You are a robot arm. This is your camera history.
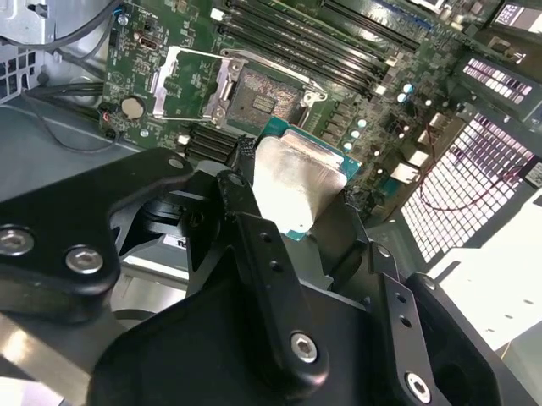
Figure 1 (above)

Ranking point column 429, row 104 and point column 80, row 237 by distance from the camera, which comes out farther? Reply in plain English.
For point column 429, row 104 versus point column 80, row 237, the deeper object is point column 429, row 104.
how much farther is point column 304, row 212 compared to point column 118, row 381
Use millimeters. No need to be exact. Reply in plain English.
Subtracting the depth of point column 118, row 381 from that of point column 304, row 212 gives 97mm.
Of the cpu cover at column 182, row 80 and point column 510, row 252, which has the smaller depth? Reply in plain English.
From the camera's viewpoint, the closer of the cpu cover at column 182, row 80 and point column 510, row 252 is the cpu cover at column 182, row 80.
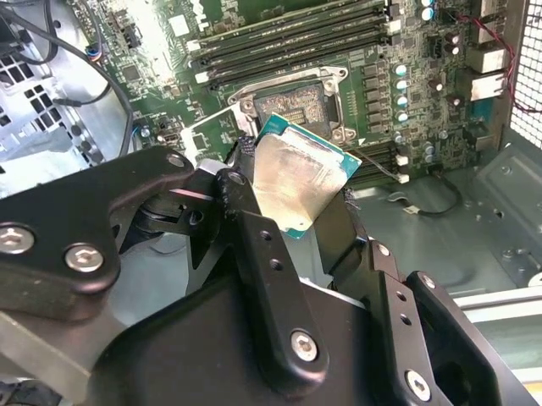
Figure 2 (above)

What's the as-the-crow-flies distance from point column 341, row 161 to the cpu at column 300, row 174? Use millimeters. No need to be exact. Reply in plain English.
The cpu at column 300, row 174 lies at a distance from point column 341, row 161 of about 18mm.
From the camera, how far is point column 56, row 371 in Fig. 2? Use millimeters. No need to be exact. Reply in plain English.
In camera coordinates, point column 56, row 371 in Fig. 2 has a depth of 55mm.
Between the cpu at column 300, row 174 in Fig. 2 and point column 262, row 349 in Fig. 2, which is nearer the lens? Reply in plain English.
Comparing point column 262, row 349 in Fig. 2 and the cpu at column 300, row 174 in Fig. 2, the smaller distance from the camera belongs to point column 262, row 349 in Fig. 2.
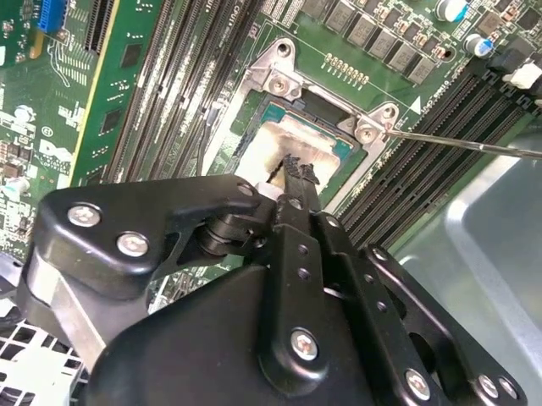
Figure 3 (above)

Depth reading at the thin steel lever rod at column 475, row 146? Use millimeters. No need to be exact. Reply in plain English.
The image puts the thin steel lever rod at column 475, row 146 at a depth of 110mm.
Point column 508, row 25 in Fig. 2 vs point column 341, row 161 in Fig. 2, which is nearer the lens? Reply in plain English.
Of point column 508, row 25 in Fig. 2 and point column 341, row 161 in Fig. 2, the lower depth value goes to point column 341, row 161 in Fig. 2.
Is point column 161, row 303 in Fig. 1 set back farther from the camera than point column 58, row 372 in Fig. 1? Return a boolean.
True
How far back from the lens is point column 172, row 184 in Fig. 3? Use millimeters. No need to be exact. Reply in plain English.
Point column 172, row 184 in Fig. 3 has a depth from the camera of 96mm.
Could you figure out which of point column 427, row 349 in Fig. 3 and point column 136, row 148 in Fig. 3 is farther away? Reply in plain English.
Between point column 427, row 349 in Fig. 3 and point column 136, row 148 in Fig. 3, the object deeper in the scene is point column 136, row 148 in Fig. 3.
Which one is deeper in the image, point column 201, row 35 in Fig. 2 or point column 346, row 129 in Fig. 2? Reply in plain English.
Between point column 346, row 129 in Fig. 2 and point column 201, row 35 in Fig. 2, the more distant from the lens is point column 346, row 129 in Fig. 2.
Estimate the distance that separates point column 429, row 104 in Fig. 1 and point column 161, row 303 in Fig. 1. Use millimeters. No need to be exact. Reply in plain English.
A straight line from point column 429, row 104 in Fig. 1 to point column 161, row 303 in Fig. 1 would be 354mm long.
